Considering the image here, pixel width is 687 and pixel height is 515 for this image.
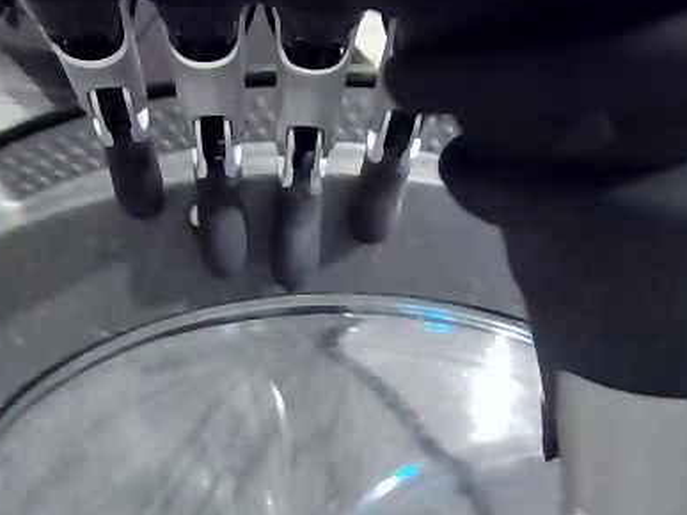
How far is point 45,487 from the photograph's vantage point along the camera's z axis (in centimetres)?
17.9

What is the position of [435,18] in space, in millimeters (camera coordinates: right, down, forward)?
(10, -26, 58)

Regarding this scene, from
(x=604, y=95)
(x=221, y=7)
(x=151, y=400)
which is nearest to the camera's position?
(x=604, y=95)

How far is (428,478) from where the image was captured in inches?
8.18

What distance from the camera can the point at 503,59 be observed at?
0.182 ft

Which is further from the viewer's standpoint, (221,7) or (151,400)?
(151,400)

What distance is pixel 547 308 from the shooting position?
73 millimetres

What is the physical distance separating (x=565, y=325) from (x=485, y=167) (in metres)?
0.024

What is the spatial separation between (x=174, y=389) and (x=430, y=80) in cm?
14.5

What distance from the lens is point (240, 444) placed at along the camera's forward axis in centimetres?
19.0

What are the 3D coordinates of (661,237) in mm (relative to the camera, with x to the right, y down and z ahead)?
(33, -2, 57)

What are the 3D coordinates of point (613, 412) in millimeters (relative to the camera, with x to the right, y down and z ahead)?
(37, 21, 75)

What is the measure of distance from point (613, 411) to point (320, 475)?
14.7cm

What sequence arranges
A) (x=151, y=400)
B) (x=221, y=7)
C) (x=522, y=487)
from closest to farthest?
(x=221, y=7)
(x=151, y=400)
(x=522, y=487)

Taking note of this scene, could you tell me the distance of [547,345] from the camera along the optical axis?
0.078 meters

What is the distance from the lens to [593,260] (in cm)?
6.3

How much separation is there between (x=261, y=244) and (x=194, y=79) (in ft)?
0.159

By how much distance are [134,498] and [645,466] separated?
170mm

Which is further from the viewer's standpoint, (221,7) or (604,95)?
(221,7)

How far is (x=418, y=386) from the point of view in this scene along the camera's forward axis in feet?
0.631

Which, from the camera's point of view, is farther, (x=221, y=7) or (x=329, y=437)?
(x=329, y=437)

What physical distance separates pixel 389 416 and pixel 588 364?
13.0cm

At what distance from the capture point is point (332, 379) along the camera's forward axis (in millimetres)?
184
